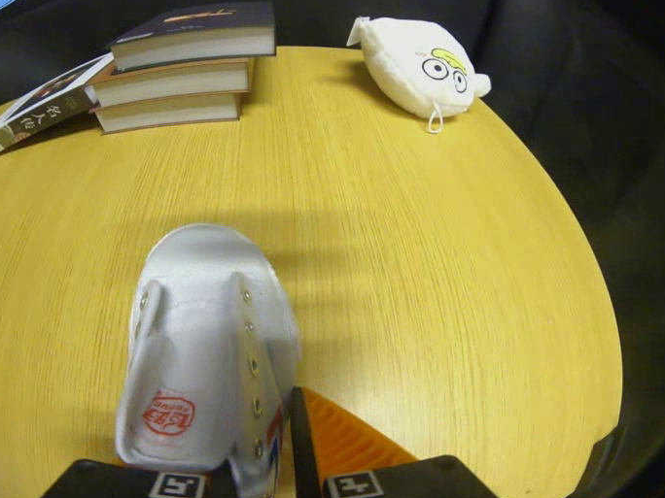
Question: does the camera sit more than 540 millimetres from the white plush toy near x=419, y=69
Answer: No

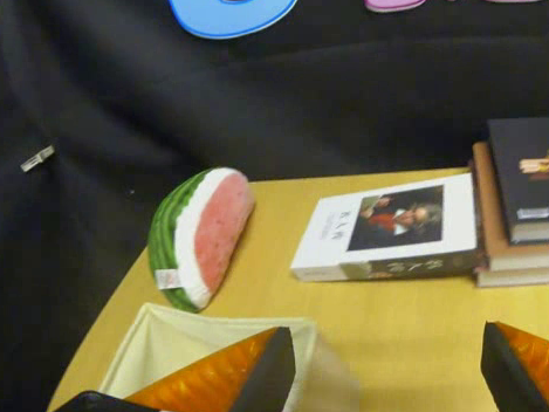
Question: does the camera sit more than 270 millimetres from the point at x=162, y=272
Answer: Yes

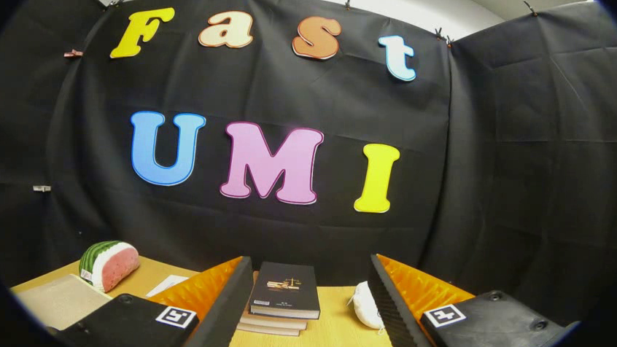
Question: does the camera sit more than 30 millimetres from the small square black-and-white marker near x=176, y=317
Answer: Yes

